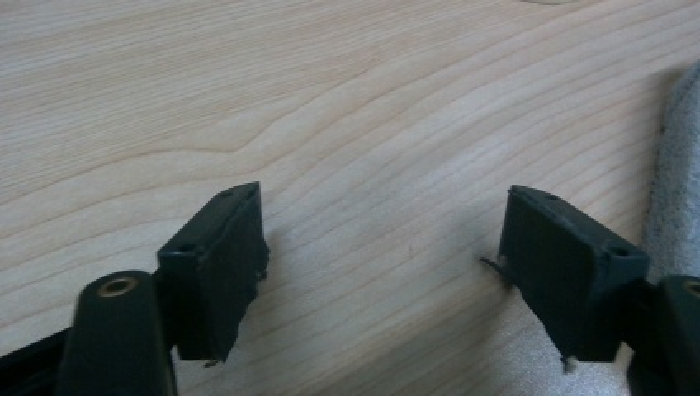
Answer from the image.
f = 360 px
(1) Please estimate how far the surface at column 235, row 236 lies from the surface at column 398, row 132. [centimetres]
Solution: 7.3 centimetres.
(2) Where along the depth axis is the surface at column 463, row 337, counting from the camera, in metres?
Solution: 0.094 metres.
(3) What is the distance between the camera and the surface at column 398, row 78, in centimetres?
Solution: 13.8 centimetres.
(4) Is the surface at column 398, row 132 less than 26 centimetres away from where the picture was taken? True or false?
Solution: True.
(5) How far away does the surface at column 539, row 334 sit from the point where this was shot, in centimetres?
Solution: 9.5 centimetres.
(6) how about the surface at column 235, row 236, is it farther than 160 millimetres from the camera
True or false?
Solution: False.
